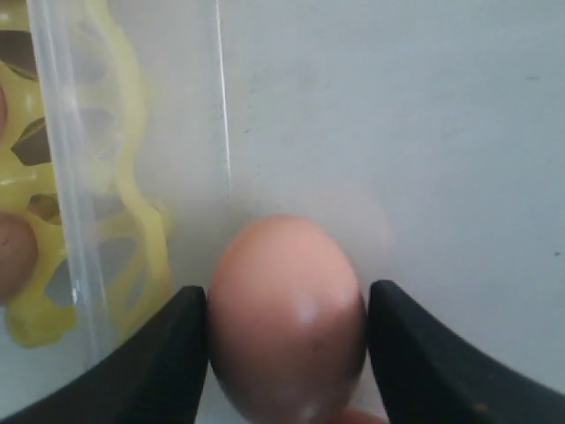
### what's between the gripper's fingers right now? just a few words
a brown egg

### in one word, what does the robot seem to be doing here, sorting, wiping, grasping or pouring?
grasping

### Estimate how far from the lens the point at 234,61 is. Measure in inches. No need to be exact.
5 inches

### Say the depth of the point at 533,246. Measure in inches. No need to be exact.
4 inches

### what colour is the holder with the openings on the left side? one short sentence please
the holder on the left is yellow.

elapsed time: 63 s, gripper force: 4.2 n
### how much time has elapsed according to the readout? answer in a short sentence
63 seconds have elapsed.

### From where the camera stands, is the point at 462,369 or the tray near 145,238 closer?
the point at 462,369

